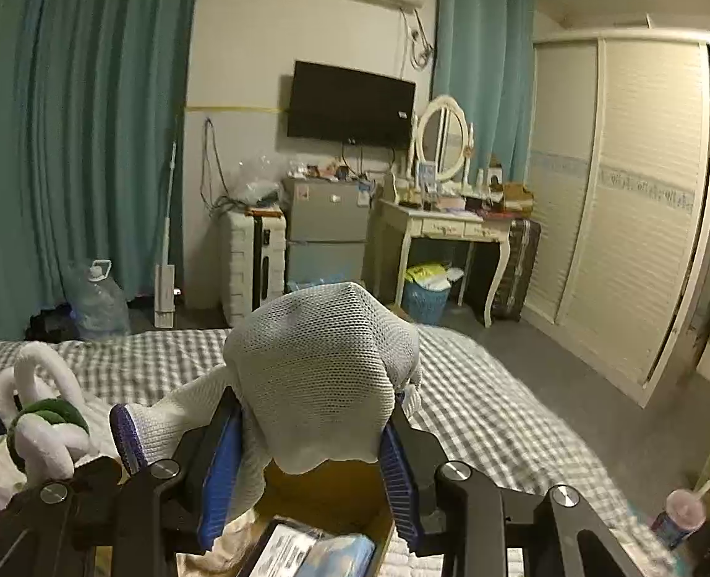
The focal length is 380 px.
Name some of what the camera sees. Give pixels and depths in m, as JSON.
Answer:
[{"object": "suitcase", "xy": [249, 267], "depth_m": 1.702}, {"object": "pale blue sock", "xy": [317, 378], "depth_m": 0.099}, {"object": "dressing table", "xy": [441, 230], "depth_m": 1.999}, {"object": "wardrobe", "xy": [620, 230], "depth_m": 1.793}, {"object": "tissue pack", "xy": [329, 570], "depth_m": 0.220}]

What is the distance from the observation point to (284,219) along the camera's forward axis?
66.70 inches

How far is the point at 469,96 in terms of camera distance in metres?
2.15

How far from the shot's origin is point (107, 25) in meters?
1.33

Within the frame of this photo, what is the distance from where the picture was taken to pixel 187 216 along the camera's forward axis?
6.204 feet

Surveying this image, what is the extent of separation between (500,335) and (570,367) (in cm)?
49.8

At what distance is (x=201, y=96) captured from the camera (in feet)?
5.56

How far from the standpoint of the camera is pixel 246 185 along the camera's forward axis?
1728 millimetres

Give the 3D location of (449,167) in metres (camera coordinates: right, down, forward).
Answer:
(0.608, -0.757, 2.284)

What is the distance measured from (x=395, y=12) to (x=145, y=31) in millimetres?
1443

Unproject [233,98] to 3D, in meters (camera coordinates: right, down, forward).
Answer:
(-0.612, -1.012, 1.756)

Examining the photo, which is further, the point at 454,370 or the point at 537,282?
the point at 537,282

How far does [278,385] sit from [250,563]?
24.6 cm

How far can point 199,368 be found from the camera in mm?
498

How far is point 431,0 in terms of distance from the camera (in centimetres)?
190.0

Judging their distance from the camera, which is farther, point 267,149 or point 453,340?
point 267,149

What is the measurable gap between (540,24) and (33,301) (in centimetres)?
392.4

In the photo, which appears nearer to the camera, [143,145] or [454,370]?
[454,370]
